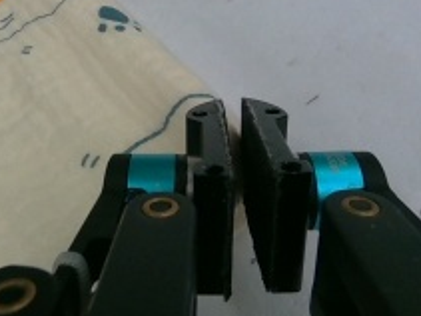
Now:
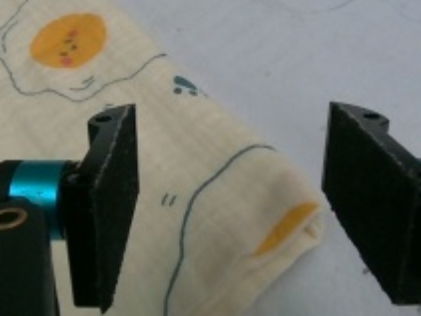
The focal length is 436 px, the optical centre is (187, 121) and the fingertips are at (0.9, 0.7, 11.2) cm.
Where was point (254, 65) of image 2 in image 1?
out of view
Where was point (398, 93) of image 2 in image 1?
[384, 18]
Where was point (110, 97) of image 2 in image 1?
[30, 37]
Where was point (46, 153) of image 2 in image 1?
out of view
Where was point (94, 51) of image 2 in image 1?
out of view
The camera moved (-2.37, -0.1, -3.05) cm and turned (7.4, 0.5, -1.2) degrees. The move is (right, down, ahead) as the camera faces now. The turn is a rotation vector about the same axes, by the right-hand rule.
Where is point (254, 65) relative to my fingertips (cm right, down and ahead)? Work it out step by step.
Match in image 1: out of view, so can't triangulate
Depth by eye ≈ 18.9 cm
Right of the camera = (x − centre x) × depth / focal length = (254 − 187) × 18.9 / 436 = 2.9 cm
Down from the camera = (y − centre y) × depth / focal length = (65 − 121) × 18.9 / 436 = -2.4 cm
From the fingertips = (right, down, depth) − fingertips = (2.9, -2.4, 18.9) − (0.9, 0.7, 11.2) = (2.0, -3.1, 7.7) cm
If I closed now, would that point be between the fingertips? no
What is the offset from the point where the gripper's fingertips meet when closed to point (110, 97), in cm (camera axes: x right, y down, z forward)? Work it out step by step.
Match in image 1: (30, 37)
Lens distortion: small
With the camera's turn undone = (30, 37) rotated by (-7.4, -0.5, 1.2) degrees = (30, 91)
Shift in x = 30 − 110 = -80 px
Pixels from centre = 30 − 187 = -157 px
Depth = (focal length × move right − pixels from centre × move ahead) / shift = (436 × (-2.37) − (-157) × (-3.05)) / (-80) = (-1033.32 − 478.85) / (-80) = -1512.17 / (-80) = 18.9 cm
Right of the camera = (x − centre x) × depth / focal length = (110 − 187) × 18.9 / 436 = -3.3 cm
Down from the camera = (y − centre y) × depth / focal length = (97 − 121) × 18.9 / 436 = -1.0 cm
From the fingertips = (right, down, depth) − fingertips = (-3.3, -1.0, 18.9) − (0.9, 0.7, 11.2) = (-4.2, -1.7, 7.7) cm
If I closed now, would that point be between the fingertips? no
